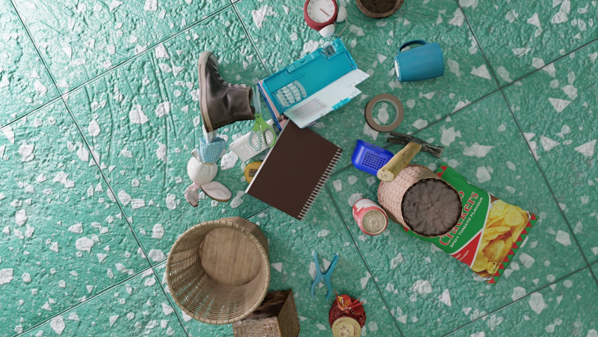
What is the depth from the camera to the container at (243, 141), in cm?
106.0
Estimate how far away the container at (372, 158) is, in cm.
103.5
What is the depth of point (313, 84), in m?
0.990
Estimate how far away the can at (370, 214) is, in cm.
101.1
